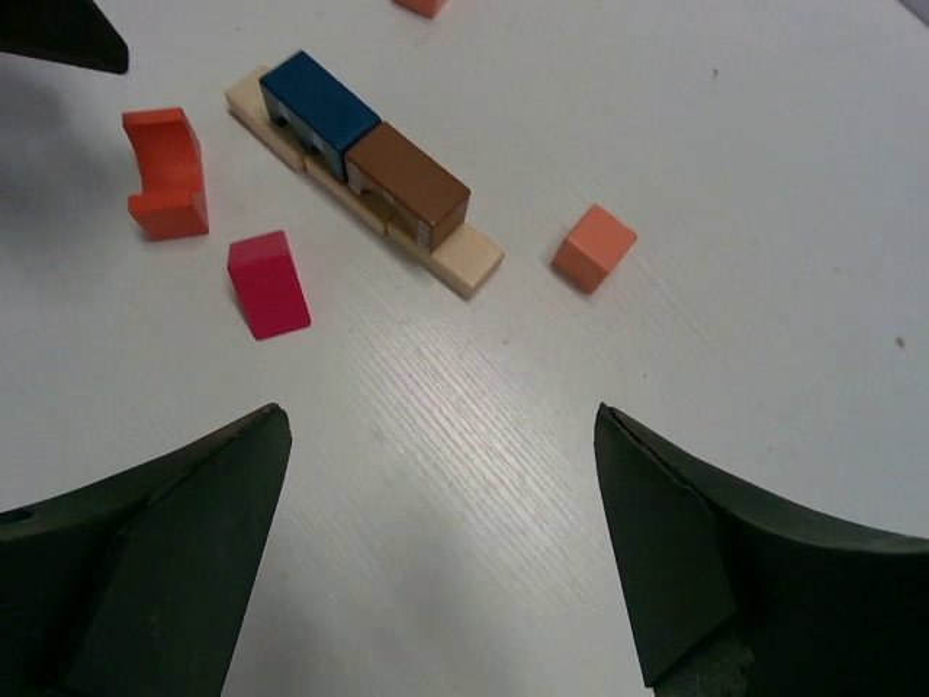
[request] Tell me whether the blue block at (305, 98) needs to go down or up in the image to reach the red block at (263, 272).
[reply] down
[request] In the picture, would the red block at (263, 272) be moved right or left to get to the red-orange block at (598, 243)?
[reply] right
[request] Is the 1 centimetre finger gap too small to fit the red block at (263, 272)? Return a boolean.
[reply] true
